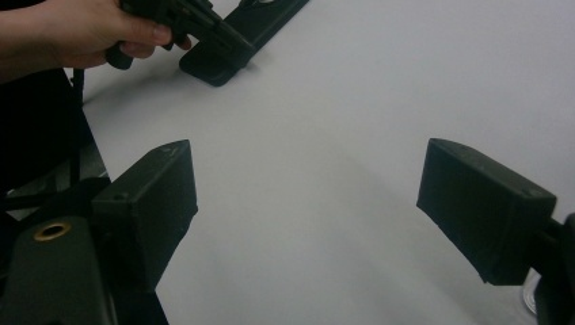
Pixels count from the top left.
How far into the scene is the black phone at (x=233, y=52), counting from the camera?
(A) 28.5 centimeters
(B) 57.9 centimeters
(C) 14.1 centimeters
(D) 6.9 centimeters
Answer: A
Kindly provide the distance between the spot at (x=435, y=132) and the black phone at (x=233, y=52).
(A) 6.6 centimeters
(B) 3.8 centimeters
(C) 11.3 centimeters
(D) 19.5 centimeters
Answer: D
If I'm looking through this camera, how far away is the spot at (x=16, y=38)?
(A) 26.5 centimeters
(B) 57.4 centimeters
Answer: A
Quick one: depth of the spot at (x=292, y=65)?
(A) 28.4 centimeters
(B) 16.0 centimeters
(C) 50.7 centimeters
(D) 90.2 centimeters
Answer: A
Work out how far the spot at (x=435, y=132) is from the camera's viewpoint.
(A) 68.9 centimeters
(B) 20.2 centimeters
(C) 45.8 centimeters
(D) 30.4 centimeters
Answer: B
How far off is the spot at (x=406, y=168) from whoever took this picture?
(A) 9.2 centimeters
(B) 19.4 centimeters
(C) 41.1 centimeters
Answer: B
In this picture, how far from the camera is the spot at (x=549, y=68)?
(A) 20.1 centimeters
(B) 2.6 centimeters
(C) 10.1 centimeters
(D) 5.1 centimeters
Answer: A
